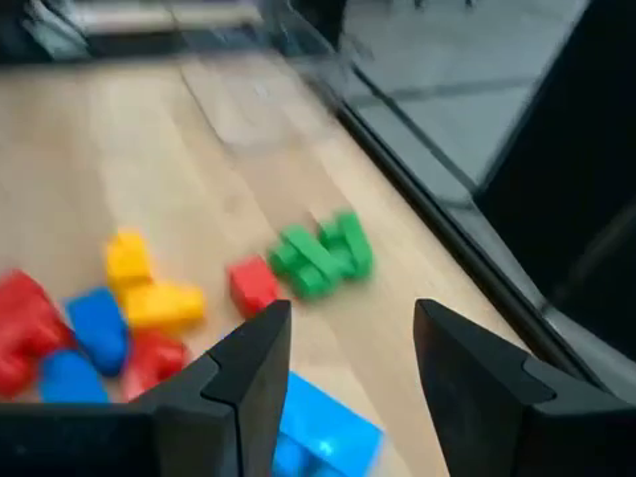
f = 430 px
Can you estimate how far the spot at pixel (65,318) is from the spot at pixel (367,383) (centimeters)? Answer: 24.2 cm
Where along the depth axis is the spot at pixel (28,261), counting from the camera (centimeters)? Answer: 35.9 cm
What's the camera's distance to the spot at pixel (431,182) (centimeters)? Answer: 196.3 cm
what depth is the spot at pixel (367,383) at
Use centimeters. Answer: 33.6 cm
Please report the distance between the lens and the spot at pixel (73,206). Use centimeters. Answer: 40.9 cm
